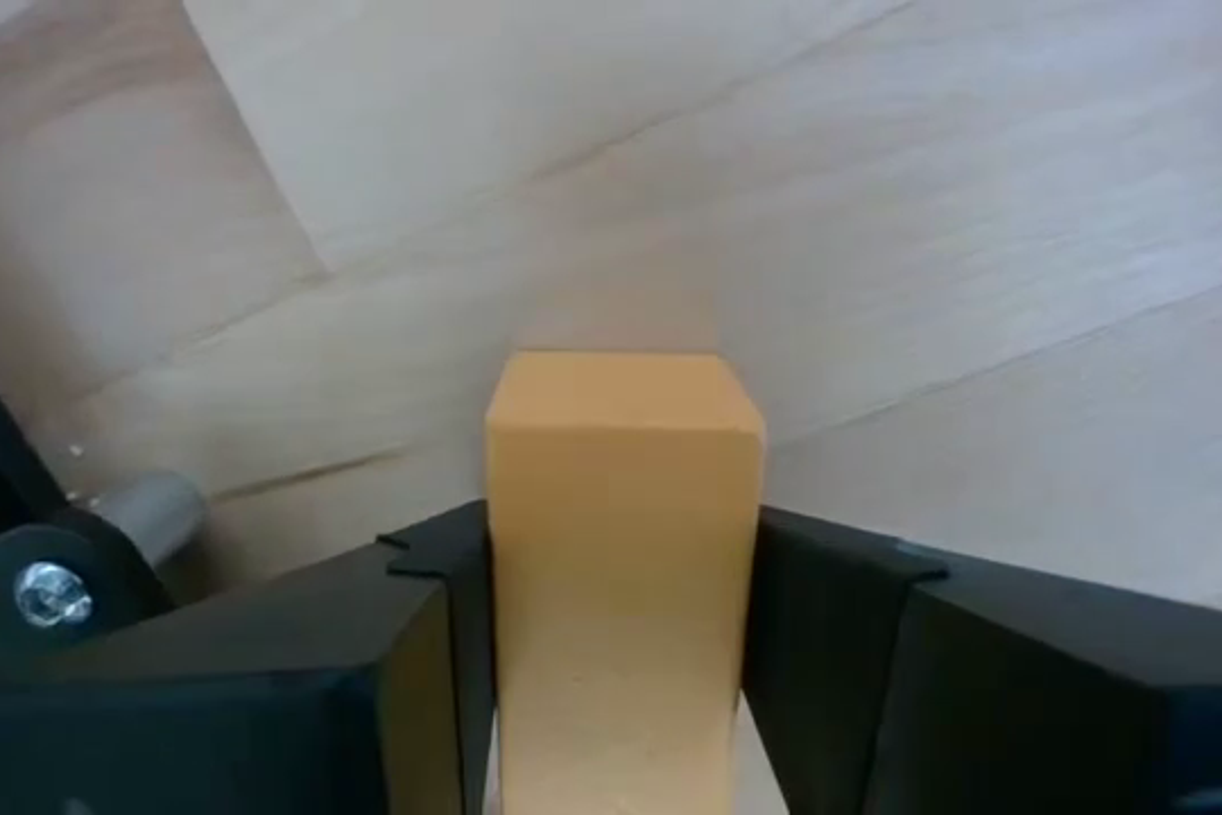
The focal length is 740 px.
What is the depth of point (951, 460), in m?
0.101
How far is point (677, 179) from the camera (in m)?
0.092
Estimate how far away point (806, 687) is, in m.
0.077
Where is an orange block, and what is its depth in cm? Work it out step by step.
Location: (621, 490)
Opposite edges: (494, 582), (750, 582)
Size in pixels = 750 − 494 = 256 px
Physical size ≈ 2.9 cm
Depth = focal length × physical size / size in pixels = 740 × 2.9 / 256 = 8.4 cm
